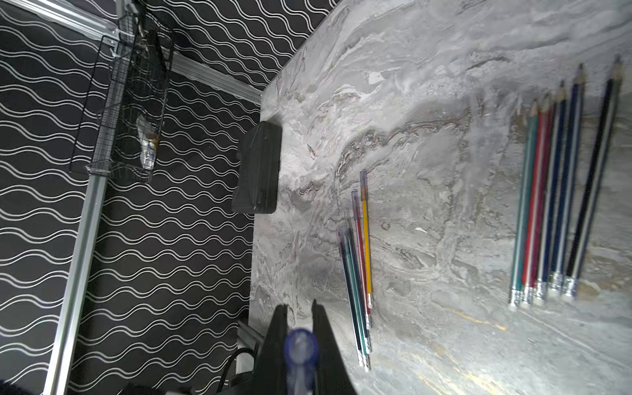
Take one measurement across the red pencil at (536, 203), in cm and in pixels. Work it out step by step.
True size ≈ 18.3 cm
Edges: (526, 306), (547, 94)
Size in pixels = √((547 − 526)² + (306 − 94)²) = 213 px
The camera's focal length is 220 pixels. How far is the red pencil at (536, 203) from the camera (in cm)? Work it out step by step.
Depth = focal length × true size ÷ size in pixels = 220 × 18.3 ÷ 213 = 18.9 cm
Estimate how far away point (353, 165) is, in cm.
39.5
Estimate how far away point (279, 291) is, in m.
0.530
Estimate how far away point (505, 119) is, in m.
0.229
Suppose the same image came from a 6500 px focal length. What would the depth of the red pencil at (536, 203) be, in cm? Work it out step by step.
Depth = focal length × true size ÷ size in pixels = 6500 × 18.3 ÷ 213 = 558.5 cm
